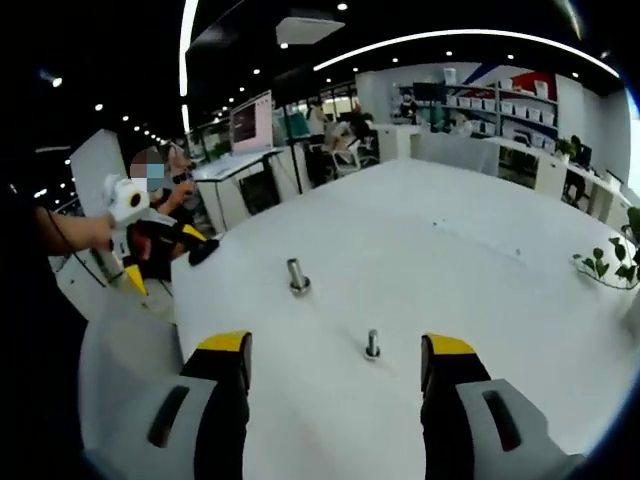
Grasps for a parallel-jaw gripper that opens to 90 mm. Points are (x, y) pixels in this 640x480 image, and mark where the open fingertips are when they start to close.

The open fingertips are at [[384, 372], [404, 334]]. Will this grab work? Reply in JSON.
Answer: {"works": false, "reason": "misses"}

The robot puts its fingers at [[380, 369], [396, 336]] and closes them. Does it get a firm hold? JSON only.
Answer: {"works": false, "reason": "misses"}

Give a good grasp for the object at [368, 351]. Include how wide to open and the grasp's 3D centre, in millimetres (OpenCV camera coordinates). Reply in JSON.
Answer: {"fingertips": [[362, 350], [382, 339]], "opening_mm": 27, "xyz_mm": [53, 115, 224]}

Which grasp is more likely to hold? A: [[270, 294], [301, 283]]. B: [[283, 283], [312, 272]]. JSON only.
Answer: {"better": "B", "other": "slips"}

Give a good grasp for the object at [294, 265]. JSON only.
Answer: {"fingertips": [[285, 286], [308, 266]]}

